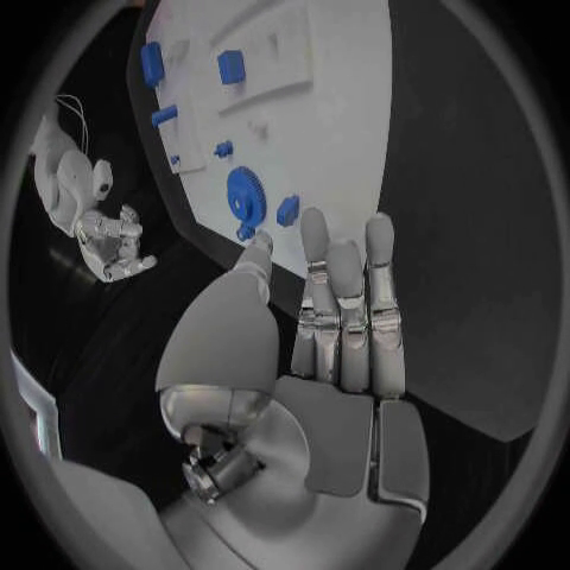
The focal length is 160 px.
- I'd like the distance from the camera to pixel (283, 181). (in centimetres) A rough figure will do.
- Around 14 centimetres.
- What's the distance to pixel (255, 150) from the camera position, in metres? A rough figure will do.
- About 0.14 metres.
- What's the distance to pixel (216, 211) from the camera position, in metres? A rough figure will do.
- Depth: 0.25 metres.
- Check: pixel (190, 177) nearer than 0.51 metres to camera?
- Yes
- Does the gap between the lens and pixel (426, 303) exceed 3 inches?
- Yes
